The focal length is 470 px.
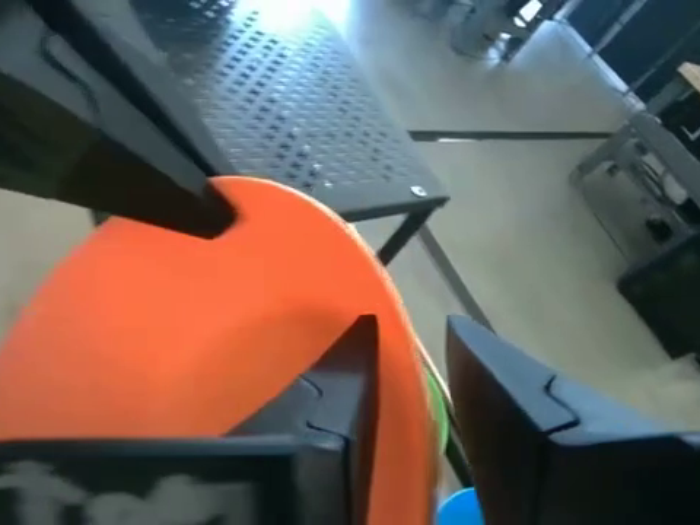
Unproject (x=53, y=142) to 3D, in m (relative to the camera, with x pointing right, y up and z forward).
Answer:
(-0.057, 0.023, 0.094)

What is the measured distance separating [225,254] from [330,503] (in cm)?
8.8

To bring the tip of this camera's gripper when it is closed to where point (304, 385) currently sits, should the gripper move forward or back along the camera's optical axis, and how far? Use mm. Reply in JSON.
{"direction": "back", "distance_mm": 37}

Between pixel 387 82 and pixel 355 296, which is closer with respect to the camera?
pixel 355 296

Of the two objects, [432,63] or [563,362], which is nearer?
[563,362]

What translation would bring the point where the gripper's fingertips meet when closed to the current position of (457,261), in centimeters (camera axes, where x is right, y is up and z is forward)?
(42.2, 2.1, 180.5)

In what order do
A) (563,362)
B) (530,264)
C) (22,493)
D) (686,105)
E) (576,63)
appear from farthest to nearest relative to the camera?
1. (576,63)
2. (686,105)
3. (530,264)
4. (563,362)
5. (22,493)

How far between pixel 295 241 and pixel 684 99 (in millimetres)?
3000

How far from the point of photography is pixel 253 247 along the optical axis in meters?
0.120

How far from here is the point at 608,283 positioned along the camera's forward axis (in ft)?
7.761

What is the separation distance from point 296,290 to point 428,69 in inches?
118.17

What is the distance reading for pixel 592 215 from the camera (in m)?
2.729

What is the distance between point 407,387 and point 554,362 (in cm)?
196.2

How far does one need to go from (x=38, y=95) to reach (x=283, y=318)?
0.070m

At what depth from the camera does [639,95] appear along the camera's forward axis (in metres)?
4.267

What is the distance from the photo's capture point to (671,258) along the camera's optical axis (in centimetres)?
218.2

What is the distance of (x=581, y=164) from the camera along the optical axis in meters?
2.828

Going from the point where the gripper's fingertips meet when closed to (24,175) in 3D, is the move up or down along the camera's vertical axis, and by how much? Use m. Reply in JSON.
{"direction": "up", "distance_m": 0.035}

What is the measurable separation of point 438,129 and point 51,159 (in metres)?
2.523

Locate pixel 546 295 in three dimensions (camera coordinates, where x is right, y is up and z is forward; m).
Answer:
(0.878, -0.146, 2.066)

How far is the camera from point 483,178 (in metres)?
2.387

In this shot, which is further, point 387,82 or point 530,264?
point 387,82

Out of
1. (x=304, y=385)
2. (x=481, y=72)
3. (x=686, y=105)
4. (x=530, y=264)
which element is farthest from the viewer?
(x=481, y=72)

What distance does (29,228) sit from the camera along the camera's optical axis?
358mm

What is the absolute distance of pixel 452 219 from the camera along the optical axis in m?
2.064

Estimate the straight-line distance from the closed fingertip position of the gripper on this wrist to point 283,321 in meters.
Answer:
0.039

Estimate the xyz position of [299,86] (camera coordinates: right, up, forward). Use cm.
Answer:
(-3.5, 12.6, 34.1)
